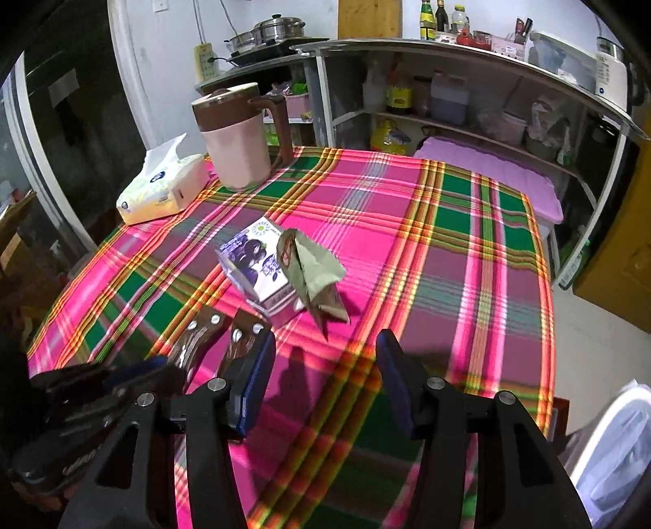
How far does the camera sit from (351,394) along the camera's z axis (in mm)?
137

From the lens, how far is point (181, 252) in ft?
0.809

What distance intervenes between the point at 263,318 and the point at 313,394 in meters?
0.065

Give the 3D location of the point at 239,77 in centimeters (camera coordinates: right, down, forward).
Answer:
(-41.5, -96.6, 90.2)

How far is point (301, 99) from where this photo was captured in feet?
2.493

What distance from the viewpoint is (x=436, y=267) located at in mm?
189

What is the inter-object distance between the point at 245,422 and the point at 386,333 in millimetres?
73

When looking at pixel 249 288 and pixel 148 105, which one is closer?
pixel 249 288

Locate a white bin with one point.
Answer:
[618, 456]

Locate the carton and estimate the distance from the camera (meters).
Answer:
(256,260), 0.172 meters

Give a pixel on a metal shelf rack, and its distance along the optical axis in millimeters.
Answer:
[324, 95], 725 millimeters

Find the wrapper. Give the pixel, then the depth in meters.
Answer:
(314, 273), 0.120 meters

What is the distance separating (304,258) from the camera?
12.0cm

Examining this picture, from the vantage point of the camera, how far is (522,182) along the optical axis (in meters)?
0.594

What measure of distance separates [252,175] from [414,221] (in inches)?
8.29

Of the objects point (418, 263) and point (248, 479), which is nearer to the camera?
point (248, 479)

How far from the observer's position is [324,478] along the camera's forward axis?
0.342 feet

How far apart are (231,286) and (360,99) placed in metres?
1.086

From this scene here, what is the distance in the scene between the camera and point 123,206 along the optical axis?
0.915ft

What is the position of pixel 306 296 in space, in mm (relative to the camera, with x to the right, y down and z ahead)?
(-9, 11, 125)

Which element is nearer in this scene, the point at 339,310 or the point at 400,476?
the point at 400,476
